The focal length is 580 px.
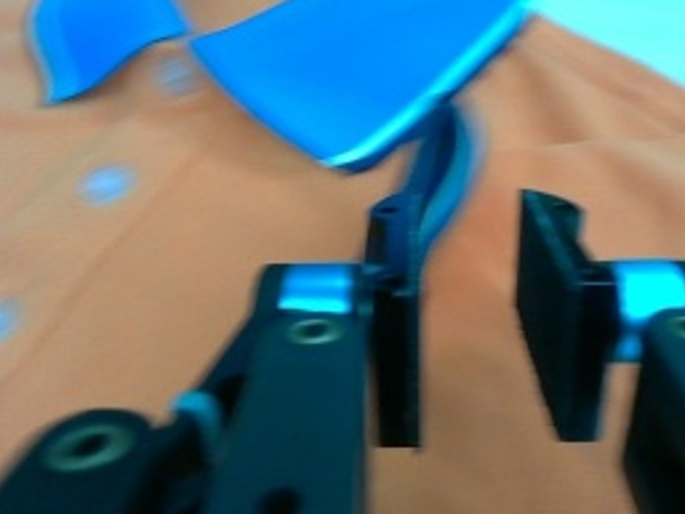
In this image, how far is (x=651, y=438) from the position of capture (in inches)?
2.70

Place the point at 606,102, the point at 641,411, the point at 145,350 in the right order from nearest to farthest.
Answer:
the point at 641,411, the point at 145,350, the point at 606,102

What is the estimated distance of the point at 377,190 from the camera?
0.171 m

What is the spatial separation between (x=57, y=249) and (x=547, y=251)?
13.2cm

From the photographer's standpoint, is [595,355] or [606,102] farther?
[606,102]

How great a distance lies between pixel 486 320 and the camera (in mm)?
140

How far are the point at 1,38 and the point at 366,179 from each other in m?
0.162

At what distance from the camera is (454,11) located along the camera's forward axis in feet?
0.608

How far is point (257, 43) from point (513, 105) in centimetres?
8.1

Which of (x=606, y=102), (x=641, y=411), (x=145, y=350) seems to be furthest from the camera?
(x=606, y=102)

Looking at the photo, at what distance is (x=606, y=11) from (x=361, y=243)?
14.3 centimetres

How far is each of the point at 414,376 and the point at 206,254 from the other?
9.2 centimetres

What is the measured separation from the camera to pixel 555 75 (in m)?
0.184

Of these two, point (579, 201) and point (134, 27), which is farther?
point (134, 27)

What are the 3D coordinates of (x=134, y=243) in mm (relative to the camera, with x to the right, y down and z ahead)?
(-56, -3, 167)

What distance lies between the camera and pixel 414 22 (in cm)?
18.3

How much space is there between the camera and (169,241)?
0.550ft

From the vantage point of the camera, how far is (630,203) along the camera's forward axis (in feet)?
0.491

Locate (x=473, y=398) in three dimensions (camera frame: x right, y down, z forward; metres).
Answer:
(0.030, 0.033, 0.130)

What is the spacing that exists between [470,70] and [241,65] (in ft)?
0.234

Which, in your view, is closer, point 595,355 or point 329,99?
point 595,355

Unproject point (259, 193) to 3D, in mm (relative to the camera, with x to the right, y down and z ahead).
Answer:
(-23, -19, 175)

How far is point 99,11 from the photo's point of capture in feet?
0.667
